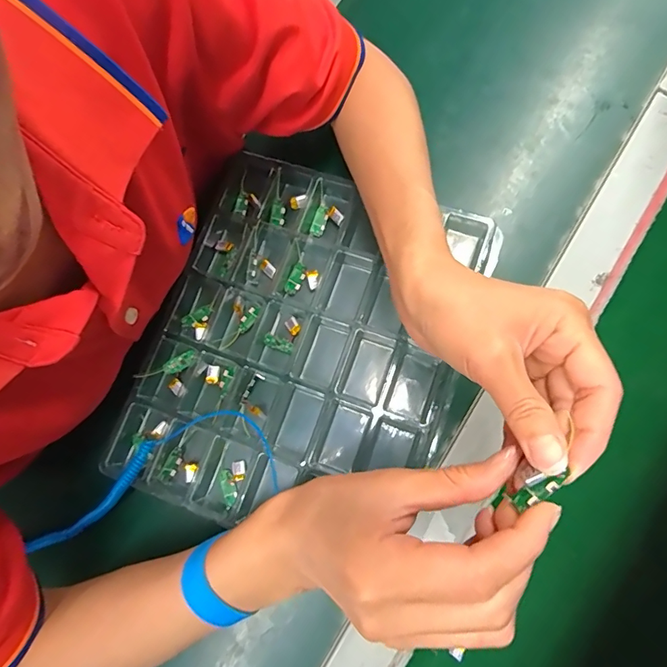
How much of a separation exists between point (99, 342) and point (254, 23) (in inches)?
8.55

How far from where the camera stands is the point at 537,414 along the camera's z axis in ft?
0.666

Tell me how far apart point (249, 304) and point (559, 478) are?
274mm

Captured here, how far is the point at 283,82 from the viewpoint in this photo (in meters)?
0.297

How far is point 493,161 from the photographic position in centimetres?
39.7

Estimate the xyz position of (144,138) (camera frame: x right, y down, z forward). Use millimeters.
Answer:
(-96, -99, 229)

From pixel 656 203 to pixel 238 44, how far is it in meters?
0.350

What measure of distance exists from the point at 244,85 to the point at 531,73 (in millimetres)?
270

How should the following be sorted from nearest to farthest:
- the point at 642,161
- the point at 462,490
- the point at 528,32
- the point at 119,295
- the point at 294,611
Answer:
the point at 462,490 → the point at 119,295 → the point at 294,611 → the point at 642,161 → the point at 528,32

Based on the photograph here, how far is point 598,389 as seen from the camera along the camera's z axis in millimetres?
201

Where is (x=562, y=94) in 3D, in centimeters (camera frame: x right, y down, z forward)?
(20.1, -21.0, 40.0)

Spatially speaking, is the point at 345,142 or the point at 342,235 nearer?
the point at 345,142

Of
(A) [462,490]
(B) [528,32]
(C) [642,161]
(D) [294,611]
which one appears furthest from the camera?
(B) [528,32]

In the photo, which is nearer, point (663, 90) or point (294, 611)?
point (294, 611)

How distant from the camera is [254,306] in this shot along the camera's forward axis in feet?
1.288

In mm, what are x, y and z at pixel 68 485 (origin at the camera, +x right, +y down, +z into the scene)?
(-247, 142, 423)

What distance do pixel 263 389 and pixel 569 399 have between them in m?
0.233

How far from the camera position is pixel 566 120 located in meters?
0.394

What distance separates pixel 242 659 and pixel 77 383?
23.4 centimetres

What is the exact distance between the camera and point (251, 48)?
0.279m

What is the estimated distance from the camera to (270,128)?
12.98 inches

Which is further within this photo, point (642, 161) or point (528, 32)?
point (528, 32)

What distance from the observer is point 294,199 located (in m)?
0.402
